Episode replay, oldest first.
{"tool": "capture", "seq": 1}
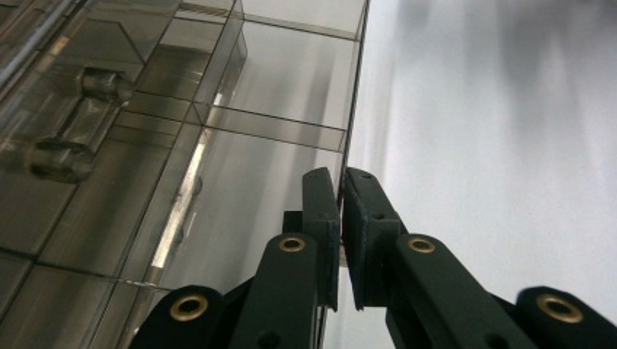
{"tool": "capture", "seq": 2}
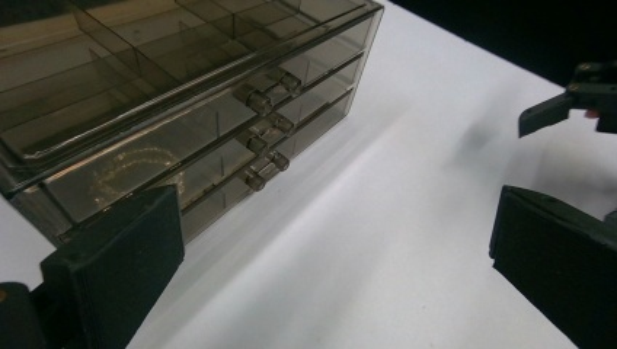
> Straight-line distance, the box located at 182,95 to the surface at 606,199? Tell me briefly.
Roughly 15.0 inches in a straight line.
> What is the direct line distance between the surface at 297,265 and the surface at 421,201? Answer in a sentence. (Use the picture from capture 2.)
I get 4.6 inches.
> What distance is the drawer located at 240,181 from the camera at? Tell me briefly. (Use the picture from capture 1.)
Around 7.0 inches.
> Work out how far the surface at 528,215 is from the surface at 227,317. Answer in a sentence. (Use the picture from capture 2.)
The distance is about 6.4 inches.
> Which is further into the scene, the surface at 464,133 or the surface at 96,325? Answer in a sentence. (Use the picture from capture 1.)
The surface at 464,133 is farther.
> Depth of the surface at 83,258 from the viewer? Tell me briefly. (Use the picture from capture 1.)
6.2 inches.
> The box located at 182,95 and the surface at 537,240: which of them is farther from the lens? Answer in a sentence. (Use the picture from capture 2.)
It would be the box located at 182,95.
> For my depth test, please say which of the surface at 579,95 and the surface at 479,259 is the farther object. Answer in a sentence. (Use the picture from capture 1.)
The surface at 579,95 is the farther one.
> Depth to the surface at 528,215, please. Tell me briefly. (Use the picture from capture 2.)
About 3.0 inches.
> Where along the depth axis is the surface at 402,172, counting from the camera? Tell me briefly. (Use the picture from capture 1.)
About 7.0 inches from the camera.
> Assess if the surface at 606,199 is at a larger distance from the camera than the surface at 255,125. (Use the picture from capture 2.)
Yes
